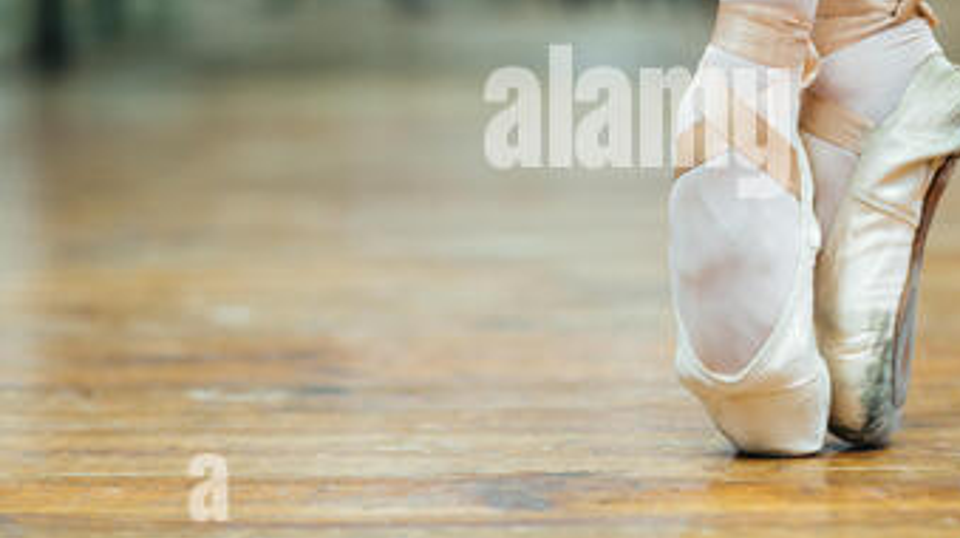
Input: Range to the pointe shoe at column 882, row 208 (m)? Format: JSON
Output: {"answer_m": 1.29}
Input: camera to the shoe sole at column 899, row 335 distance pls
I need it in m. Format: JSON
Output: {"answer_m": 1.29}
